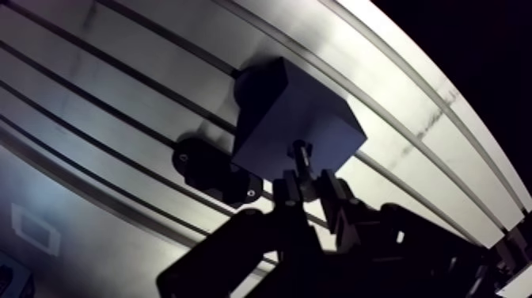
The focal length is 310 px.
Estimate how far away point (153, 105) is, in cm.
28.3
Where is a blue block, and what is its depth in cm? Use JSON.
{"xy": [292, 110], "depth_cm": 20.6}
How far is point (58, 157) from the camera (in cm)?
32.3
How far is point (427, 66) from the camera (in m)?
0.250
